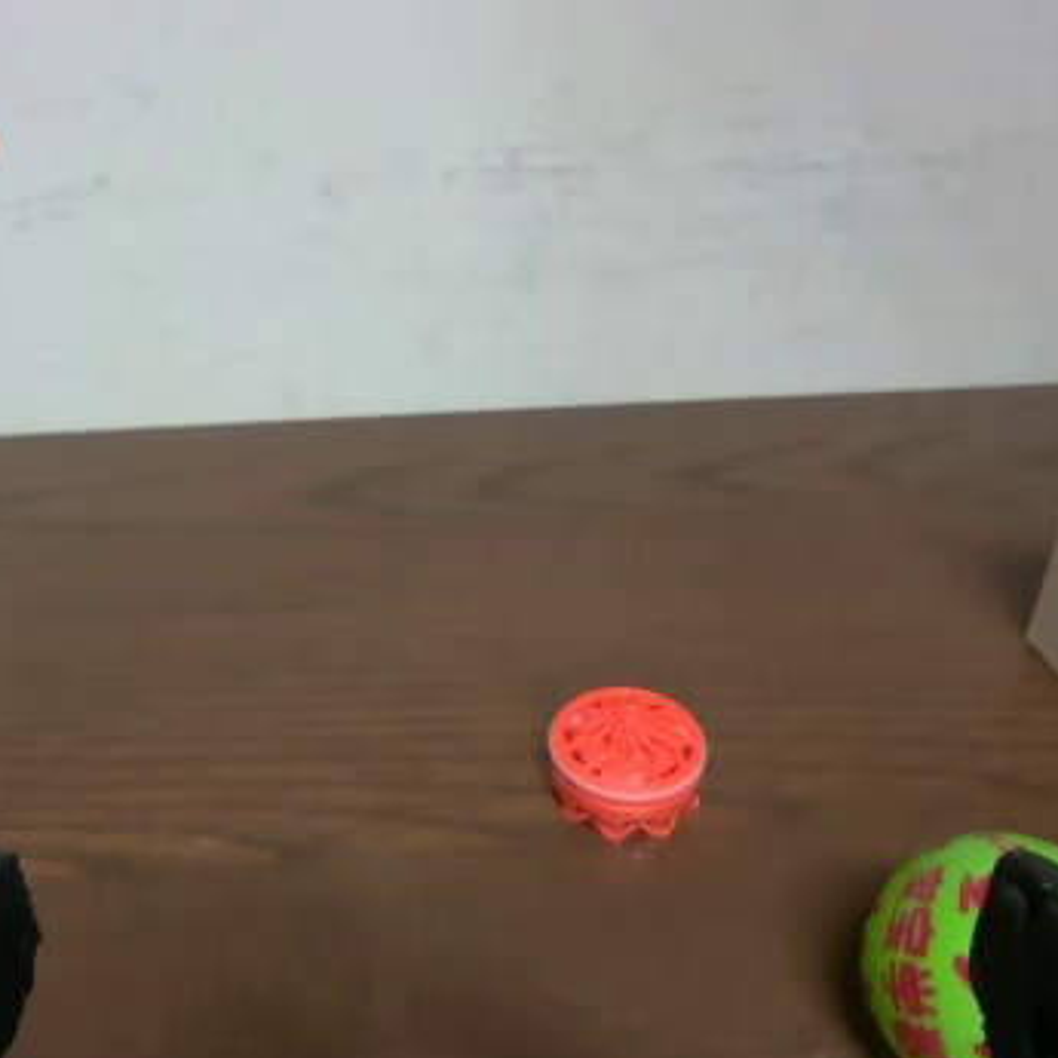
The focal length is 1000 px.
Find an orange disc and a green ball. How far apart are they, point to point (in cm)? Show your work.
Orange disc: at (624, 737), depth ≈ 33.2 cm
Green ball: at (924, 906), depth ≈ 23.4 cm
Difference across the image ≈ 6.2 cm
Depth difference = 33.2 - 23.4 = 9.8 cm
Total distance = √(difference across the image² + depth difference²) = √(6.2² + 9.8²) = 11.6 cm
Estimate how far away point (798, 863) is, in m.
0.32
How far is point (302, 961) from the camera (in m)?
0.29
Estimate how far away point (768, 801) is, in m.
0.34
